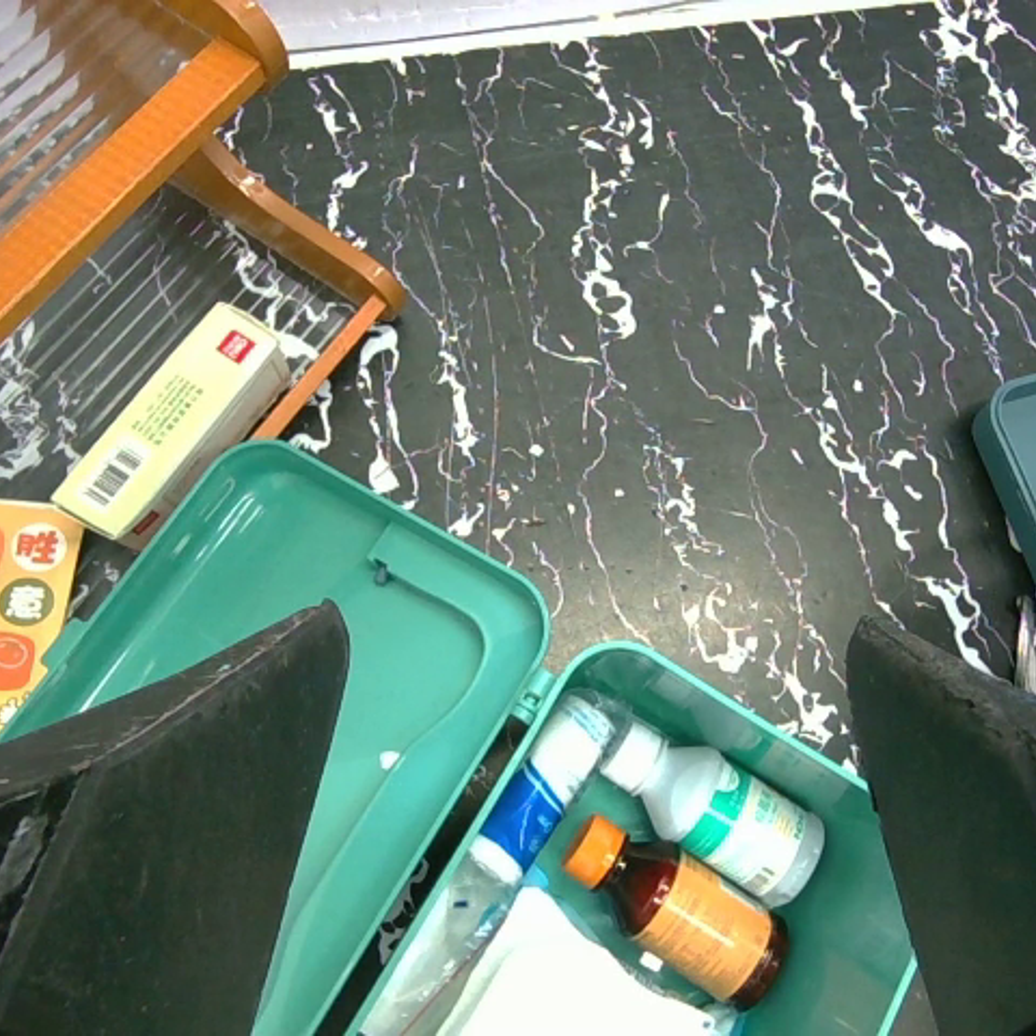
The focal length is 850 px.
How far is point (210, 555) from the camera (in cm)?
34.2
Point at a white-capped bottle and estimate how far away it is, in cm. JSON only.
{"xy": [706, 803], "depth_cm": 36.5}
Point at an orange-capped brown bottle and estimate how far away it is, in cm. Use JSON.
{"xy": [676, 907], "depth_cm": 35.1}
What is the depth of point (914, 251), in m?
0.510
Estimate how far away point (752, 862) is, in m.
0.362
